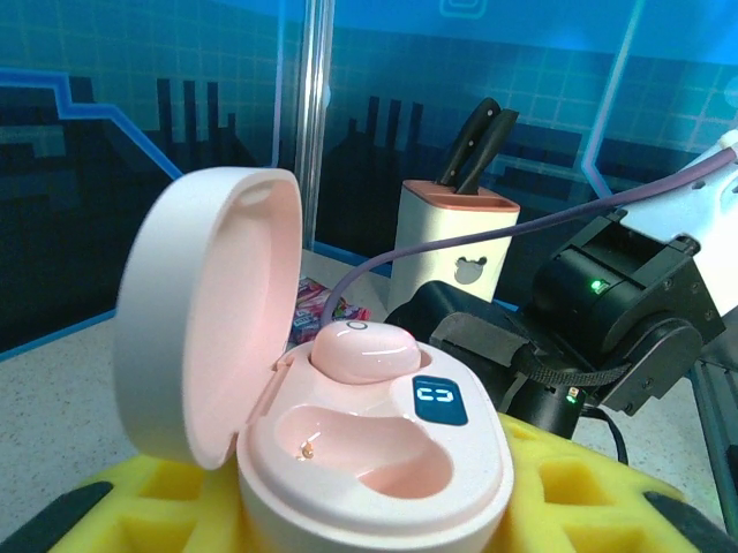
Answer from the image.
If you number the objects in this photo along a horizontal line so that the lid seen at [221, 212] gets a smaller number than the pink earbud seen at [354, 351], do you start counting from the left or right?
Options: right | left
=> left
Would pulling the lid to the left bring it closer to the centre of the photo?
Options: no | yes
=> no
